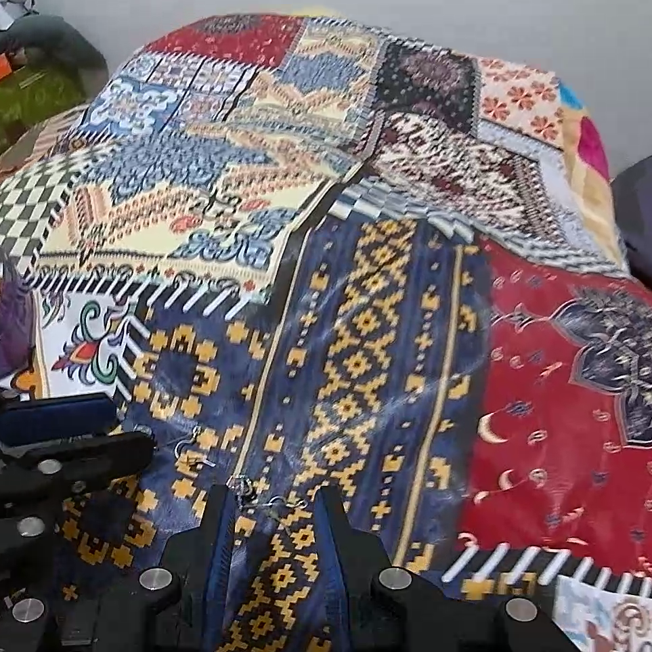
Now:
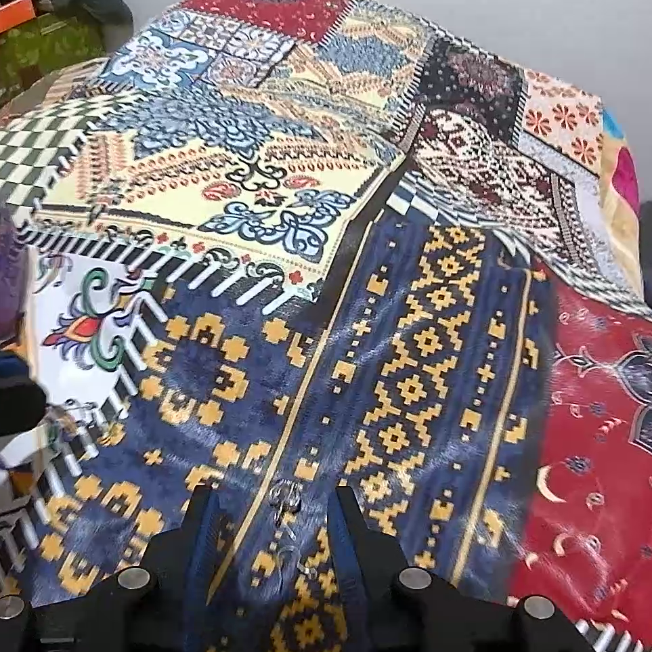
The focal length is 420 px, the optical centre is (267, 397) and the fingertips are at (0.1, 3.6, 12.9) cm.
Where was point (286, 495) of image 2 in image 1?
[258, 467]
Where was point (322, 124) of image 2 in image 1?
[278, 148]
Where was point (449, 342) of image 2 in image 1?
[386, 320]
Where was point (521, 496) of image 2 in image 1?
[465, 442]
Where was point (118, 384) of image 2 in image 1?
[116, 393]
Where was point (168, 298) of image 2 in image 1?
[149, 318]
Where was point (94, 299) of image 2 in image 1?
[91, 327]
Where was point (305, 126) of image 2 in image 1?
[259, 154]
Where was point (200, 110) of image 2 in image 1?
[166, 153]
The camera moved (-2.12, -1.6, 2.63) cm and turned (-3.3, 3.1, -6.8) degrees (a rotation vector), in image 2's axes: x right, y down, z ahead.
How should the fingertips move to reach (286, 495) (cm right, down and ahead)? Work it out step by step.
Same point in image 1: (258, 467)
Lens distortion: small
Without the rotation = (258, 467) rotated by (3.3, -3.1, 6.8) degrees = (229, 440)
Parallax in x = 229 - 286 = -57 px
Pixels from centre = 229 - 267 = -38 px
Depth = (focal length * move right - pixels from centre * move ahead) / parallax = (420 * (-2.12) - (-38) * 2.63) / (-57) = (-890.4 - (-99.94)) / (-57) = -790.46 / (-57) = 13.9 cm
Right of the camera = (x - centre x) * depth / focal length = (286 - 267) * 13.9 / 420 = 0.6 cm
Down from the camera = (y - centre y) * depth / focal length = (495 - 397) * 13.9 / 420 = 3.2 cm
From the fingertips = (right, down, depth) - fingertips = (0.6, 3.2, 13.9) - (0.1, 3.6, 12.9) = (0.5, -0.4, 1.0) cm
Is that point where the fingertips would close? maybe
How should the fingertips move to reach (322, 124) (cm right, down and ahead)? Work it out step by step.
Same point in image 1: (278, 148)
Lens distortion: too large to triangulate
Depth by eye: about 23.5 cm
Right of the camera: about 3.7 cm
Down from the camera: about -18.2 cm
From the fingertips = (right, down, depth) - fingertips = (3.7, -18.2, 23.5) - (0.1, 3.6, 12.9) = (3.6, -21.8, 10.6) cm
Is that point where the fingertips would close? no
